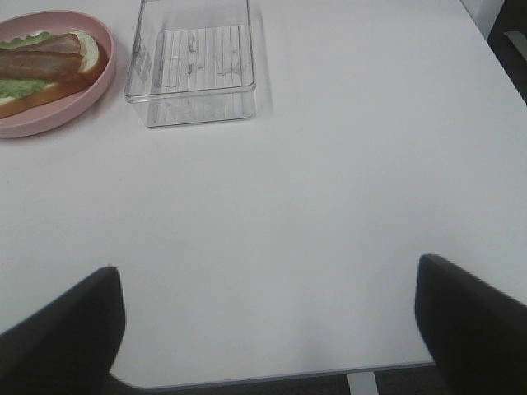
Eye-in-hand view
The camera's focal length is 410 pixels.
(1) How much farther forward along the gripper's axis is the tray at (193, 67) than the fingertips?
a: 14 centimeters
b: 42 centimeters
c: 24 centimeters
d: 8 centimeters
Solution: b
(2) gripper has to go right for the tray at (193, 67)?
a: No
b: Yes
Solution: a
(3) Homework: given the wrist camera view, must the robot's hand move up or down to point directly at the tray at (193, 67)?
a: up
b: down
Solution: a
